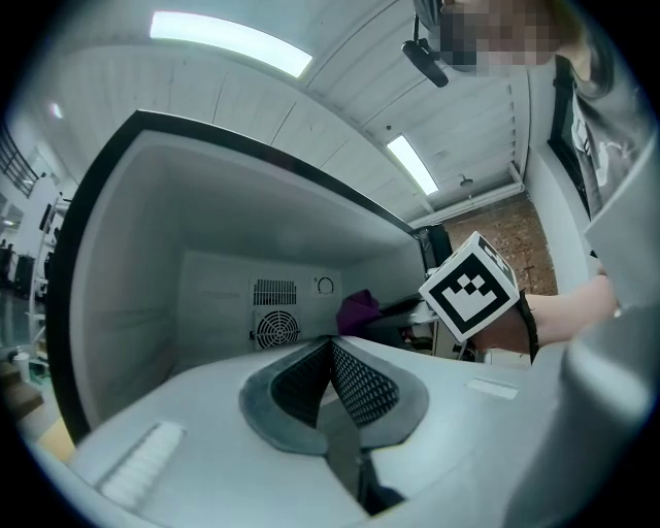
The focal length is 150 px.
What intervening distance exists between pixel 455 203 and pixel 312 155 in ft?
8.666

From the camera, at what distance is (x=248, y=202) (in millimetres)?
124

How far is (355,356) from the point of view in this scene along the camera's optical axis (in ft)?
0.252

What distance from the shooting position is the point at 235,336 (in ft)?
0.746

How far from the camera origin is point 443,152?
145.3cm

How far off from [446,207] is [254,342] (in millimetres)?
3408

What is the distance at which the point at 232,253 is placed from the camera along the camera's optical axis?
0.240 m

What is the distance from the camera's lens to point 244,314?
24.7cm

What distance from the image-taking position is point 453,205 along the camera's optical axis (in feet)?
7.573

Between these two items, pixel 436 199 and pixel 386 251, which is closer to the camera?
pixel 386 251

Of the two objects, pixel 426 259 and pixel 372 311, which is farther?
pixel 426 259

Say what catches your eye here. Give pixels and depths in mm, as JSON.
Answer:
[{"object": "cloth", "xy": [359, 308], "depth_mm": 227}]

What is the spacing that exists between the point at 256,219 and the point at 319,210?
66 mm

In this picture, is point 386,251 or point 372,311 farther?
point 386,251

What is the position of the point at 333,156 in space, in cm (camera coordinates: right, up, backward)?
(6.3, 133.0, -172.5)

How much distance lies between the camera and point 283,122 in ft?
4.058

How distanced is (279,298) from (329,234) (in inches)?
6.74

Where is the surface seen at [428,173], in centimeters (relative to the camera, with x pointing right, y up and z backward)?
(119.6, 106.4, -153.0)
